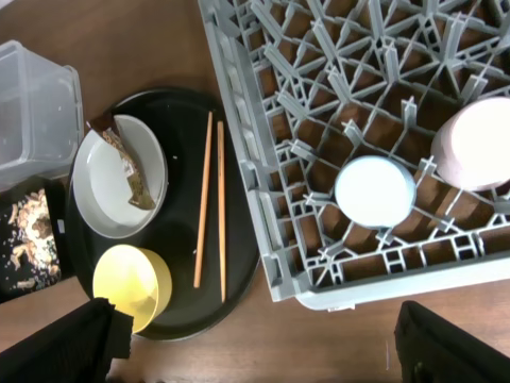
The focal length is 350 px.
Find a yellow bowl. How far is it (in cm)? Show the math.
Pixel: (132, 276)
Opposite edges: (103, 255), (163, 309)
Size in the image = √((163 - 103)² + (309 - 255)²) = 81 px
Actual size ≈ 11.7 cm
Distance = focal length · actual size / size in the image = 350 · 11.7 / 81 = 50.6 cm
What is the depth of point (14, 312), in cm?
65.1
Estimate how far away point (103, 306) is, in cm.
8.9
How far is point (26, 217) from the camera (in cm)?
63.6
